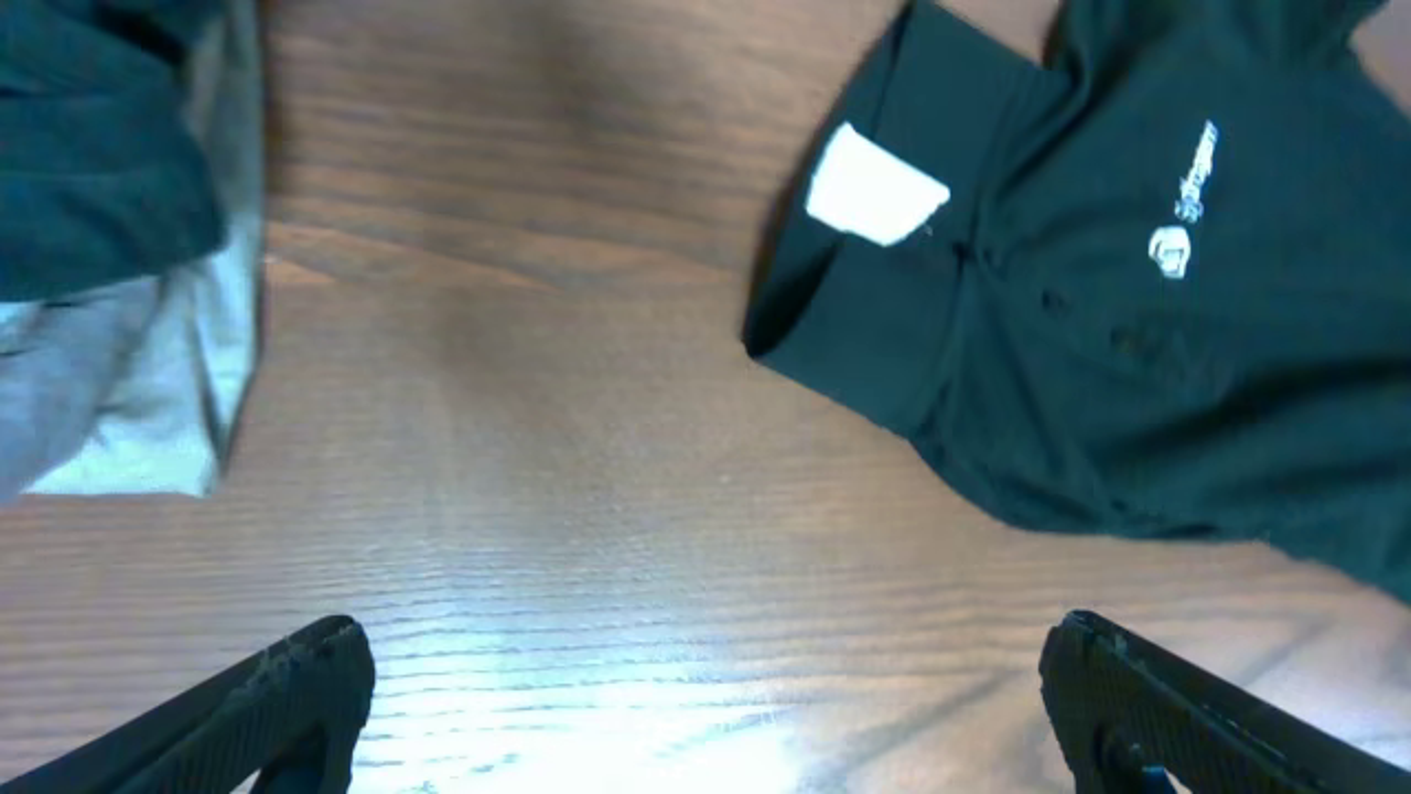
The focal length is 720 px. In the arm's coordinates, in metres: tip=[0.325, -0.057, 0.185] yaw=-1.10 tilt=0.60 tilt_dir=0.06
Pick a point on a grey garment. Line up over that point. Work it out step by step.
Grey garment: pixel (159, 442)
Spot straight below the gripper: (575, 525)
Offset right in the image: about -0.135 m
Offset up in the image: about 0.030 m
Image right, in the arm's axes = (cos(yaw), sin(yaw)) = (cos(-1.10), sin(-1.10)) = (0.454, -0.891)
Image up, in the arm's axes = (-sin(yaw), cos(yaw)) = (0.891, 0.454)
Move = offset right * image right + offset up * image up = -0.135 * (0.454, -0.891) + 0.030 * (0.891, 0.454) = (-0.035, 0.134) m
New position = tip + move = (0.325, -0.057) + (-0.035, 0.134) = (0.290, 0.077) m
Length of the move = sqrt((-0.035)^2 + 0.134^2) = 0.138 m
Lined up to begin with (within 0.02 m)? 0.138 >= 0.02, so no
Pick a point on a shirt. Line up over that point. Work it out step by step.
Shirt: pixel (1125, 338)
Spot straight below the gripper: (575, 525)
Offset right in the image: about 0.264 m
Offset up in the image: about 0.088 m
Image right, in the arm's axes = (cos(yaw), sin(yaw)) = (cos(-1.10), sin(-1.10)) = (0.454, -0.891)
Image up, in the arm's axes = (-sin(yaw), cos(yaw)) = (0.891, 0.454)
Move = offset right * image right + offset up * image up = 0.264 * (0.454, -0.891) + 0.088 * (0.891, 0.454) = (0.198, -0.195) m
New position = tip + move = (0.325, -0.057) + (0.198, -0.195) = (0.523, -0.252) m
Length of the move = sqrt(0.198^2 + (-0.195)^2) = 0.278 m
Lined up to begin with (within 0.02 m)? 0.278 >= 0.02, so no
